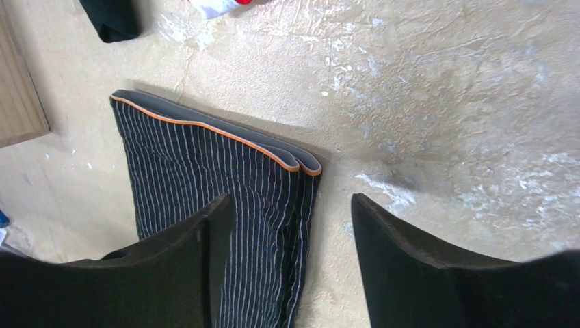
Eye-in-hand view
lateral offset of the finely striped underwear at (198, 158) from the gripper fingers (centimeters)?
left by 6.2 centimeters

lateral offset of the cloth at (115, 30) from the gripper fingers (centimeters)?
left by 11.0 centimeters

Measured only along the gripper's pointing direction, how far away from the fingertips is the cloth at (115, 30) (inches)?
3.9 inches

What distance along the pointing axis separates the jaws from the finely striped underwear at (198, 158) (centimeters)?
4.5 centimeters

